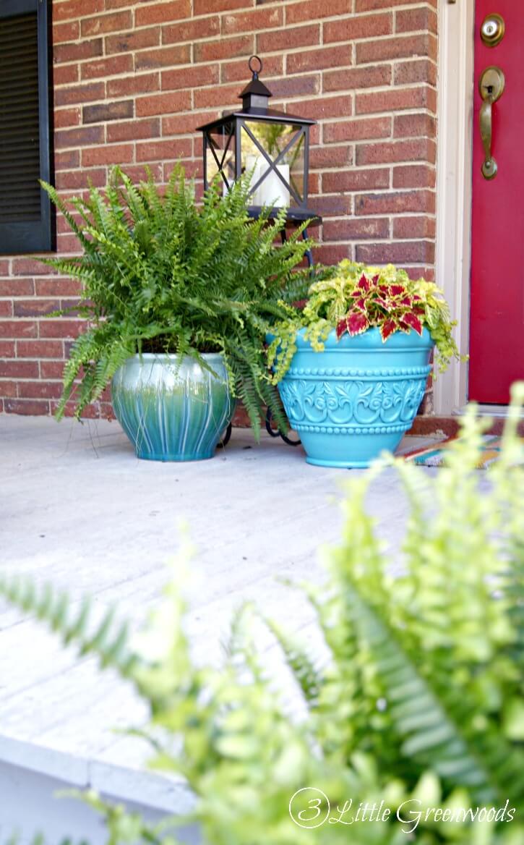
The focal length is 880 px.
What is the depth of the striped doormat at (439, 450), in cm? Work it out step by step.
Edge pixels: (403, 456), (500, 442)
Physical size ≈ 28.8 cm
Apparent size = √((500 - 403)² + (456 - 442)²) = 98 px
Distance = focal length × physical size / apparent size = 880 × 28.8 / 98 = 258.6 cm
